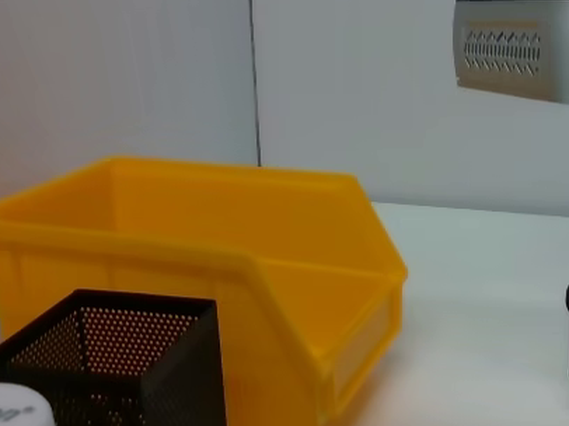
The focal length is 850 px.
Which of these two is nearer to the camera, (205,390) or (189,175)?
(205,390)

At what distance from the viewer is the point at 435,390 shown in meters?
0.517

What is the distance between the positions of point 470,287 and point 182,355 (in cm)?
35.5

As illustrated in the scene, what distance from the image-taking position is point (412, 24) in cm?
80.9

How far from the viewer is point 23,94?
585mm

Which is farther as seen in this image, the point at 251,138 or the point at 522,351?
the point at 251,138

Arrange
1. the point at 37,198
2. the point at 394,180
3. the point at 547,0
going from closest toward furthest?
the point at 547,0
the point at 37,198
the point at 394,180

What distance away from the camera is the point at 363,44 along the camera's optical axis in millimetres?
833

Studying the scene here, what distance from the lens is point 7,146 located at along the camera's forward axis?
0.576 m

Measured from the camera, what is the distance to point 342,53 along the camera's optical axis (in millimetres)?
843

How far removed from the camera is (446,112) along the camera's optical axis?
2.705 ft

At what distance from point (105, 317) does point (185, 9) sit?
419mm

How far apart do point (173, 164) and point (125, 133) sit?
0.439 feet

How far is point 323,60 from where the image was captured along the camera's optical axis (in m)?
0.853

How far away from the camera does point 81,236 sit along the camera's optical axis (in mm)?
450

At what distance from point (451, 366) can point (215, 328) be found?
8.54 inches

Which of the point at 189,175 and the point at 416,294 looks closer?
the point at 189,175

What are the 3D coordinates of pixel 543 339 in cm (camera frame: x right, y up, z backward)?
(17.3, -8.5, -56.9)

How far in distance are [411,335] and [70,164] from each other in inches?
10.88

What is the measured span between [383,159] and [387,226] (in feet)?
0.311

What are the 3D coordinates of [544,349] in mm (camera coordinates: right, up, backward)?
(170, -90, -557)

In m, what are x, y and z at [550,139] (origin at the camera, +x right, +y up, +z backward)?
(0.251, 0.070, -0.798)

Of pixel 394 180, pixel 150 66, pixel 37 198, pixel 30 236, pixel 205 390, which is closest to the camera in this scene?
pixel 205 390
